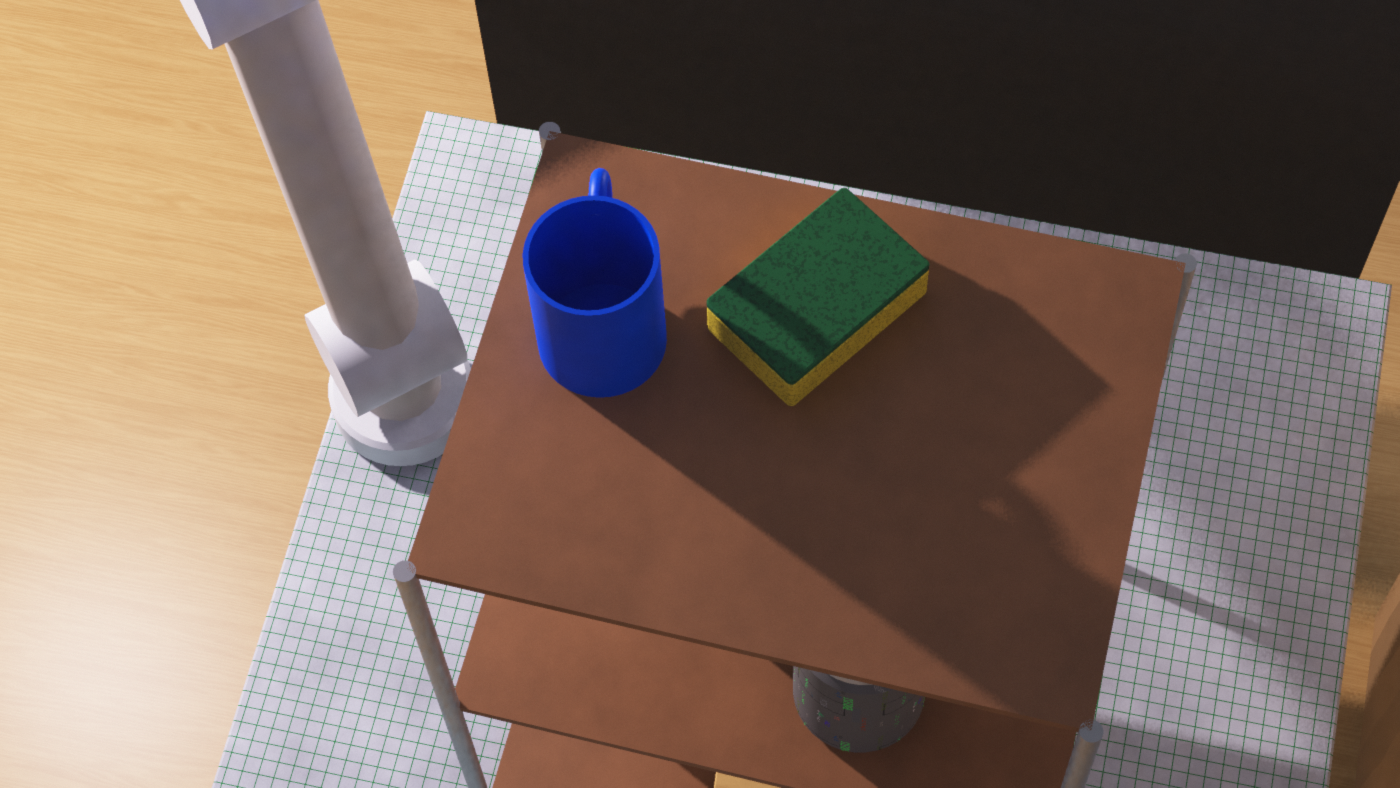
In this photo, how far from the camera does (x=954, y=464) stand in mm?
1434

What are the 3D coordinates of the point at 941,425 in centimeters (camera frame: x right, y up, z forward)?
(13.3, -1.7, 144.4)

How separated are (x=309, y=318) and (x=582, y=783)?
37.5cm

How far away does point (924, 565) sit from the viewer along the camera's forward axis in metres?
1.408

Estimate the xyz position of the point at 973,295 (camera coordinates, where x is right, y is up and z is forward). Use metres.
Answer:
(0.154, 0.056, 1.479)

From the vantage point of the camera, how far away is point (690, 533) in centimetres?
142.0

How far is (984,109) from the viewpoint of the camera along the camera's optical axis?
2172 mm

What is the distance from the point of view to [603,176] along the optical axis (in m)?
1.424

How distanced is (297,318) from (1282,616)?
1.225 m

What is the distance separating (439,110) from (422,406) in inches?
38.89

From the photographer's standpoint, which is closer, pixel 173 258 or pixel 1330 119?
pixel 1330 119

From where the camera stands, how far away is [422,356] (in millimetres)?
1828

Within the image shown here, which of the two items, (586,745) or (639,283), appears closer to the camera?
(639,283)

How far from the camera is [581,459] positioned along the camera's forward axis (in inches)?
56.73

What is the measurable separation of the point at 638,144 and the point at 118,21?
32.49 inches

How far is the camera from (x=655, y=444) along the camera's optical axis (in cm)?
144.4

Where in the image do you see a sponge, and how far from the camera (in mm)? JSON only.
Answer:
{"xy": [817, 296], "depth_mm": 1443}

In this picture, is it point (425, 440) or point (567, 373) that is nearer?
point (567, 373)
